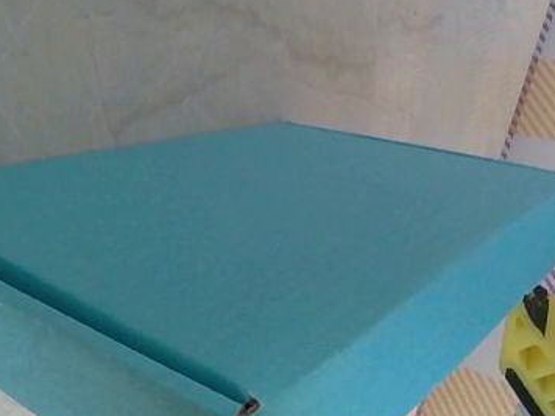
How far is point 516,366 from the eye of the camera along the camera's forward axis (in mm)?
264

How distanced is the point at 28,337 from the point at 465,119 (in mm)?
480

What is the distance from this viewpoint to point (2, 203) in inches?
5.95

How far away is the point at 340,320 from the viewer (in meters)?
0.111

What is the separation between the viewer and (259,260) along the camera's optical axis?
13.2 centimetres

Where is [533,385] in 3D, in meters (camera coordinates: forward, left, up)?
(0.262, -0.106, -0.074)

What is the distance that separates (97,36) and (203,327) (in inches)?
5.43

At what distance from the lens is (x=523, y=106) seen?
2.388 feet

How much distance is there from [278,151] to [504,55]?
0.418 metres

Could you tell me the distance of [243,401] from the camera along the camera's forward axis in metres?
0.086

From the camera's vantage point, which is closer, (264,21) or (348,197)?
(348,197)

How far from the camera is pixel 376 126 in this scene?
398mm

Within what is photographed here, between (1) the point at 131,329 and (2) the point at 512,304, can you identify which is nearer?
(1) the point at 131,329

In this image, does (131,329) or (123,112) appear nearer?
(131,329)

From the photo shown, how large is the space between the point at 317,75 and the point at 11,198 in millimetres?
203

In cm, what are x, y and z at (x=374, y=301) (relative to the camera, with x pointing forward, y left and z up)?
(11.9, -1.8, -1.8)

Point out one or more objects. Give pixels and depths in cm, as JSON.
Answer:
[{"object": "box", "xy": [233, 256], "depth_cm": 13.2}]

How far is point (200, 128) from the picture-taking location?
0.848 ft
